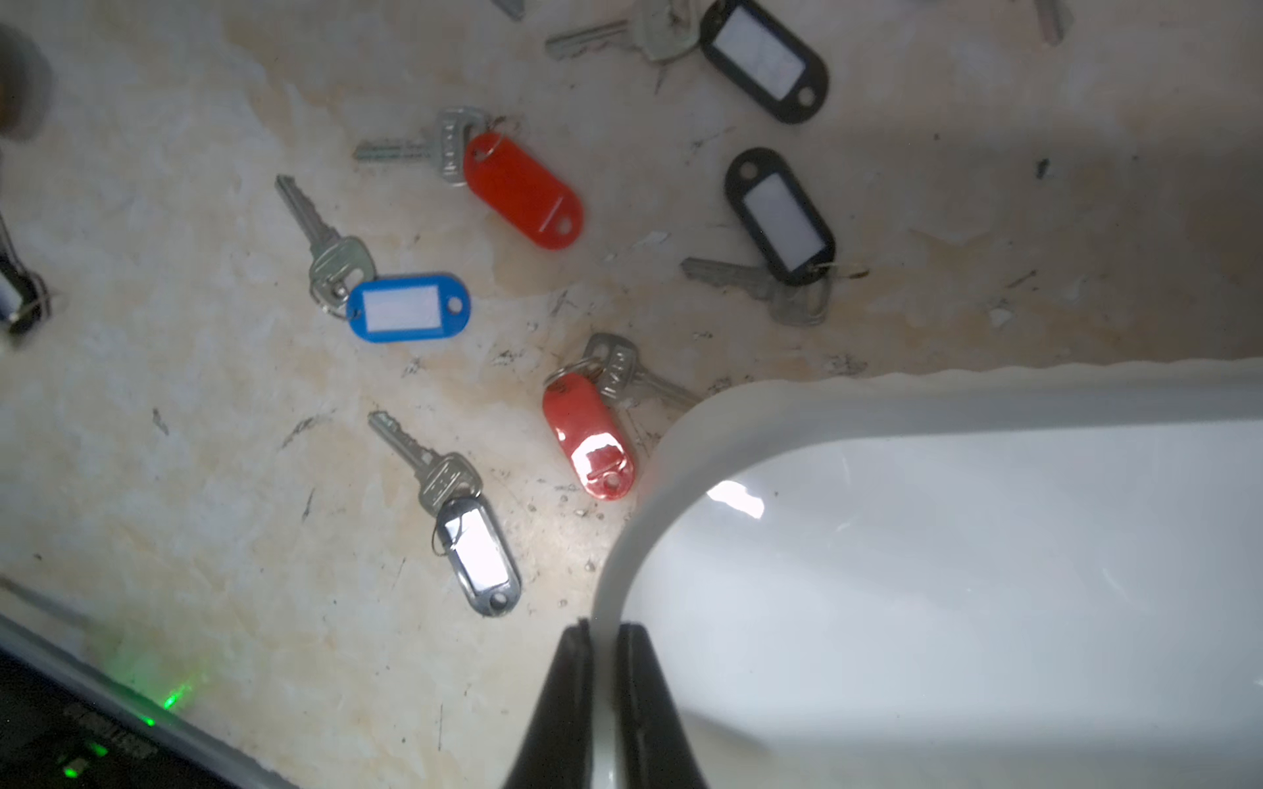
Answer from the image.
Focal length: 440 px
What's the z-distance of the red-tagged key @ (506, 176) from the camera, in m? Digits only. 0.159
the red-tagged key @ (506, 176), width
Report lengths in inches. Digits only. 0.9
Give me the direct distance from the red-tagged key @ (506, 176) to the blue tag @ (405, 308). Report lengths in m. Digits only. 0.060
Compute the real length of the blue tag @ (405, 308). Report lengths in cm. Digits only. 4.9
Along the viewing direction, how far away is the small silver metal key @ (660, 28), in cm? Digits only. 15.3
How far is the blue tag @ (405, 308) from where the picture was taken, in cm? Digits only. 16.9
